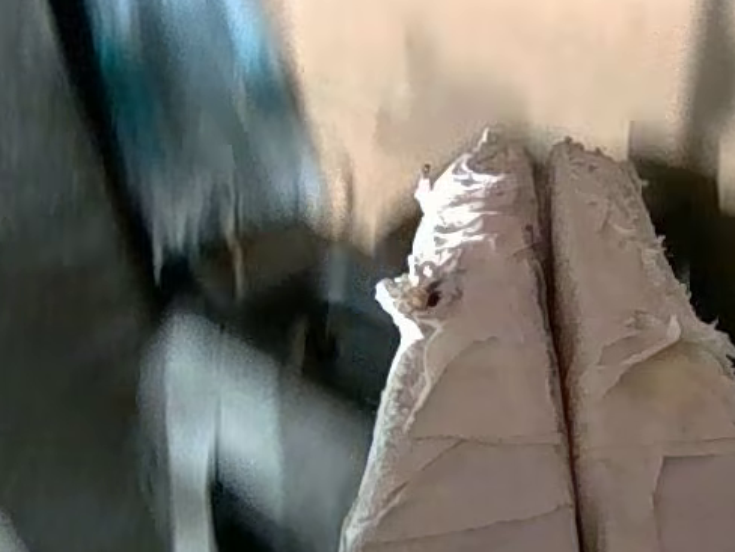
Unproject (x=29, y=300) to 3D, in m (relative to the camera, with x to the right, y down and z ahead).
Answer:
(-0.261, 0.019, 0.782)

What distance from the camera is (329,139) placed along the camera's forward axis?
0.734 metres

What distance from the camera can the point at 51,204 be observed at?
2.516 ft

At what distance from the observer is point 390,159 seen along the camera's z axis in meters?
0.697

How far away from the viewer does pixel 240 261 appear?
824mm

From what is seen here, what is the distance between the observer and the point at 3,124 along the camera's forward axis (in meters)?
0.709

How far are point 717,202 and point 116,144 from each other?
481 millimetres

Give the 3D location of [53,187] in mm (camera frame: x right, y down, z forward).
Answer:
(-238, -68, 762)

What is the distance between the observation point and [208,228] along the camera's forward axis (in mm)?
829

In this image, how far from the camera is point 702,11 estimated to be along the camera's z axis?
18.42 inches

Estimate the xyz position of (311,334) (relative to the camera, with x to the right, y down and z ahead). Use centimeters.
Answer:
(-2.6, 2.7, 46.4)

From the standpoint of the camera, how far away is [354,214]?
2.503 feet

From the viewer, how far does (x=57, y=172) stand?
29.85 inches
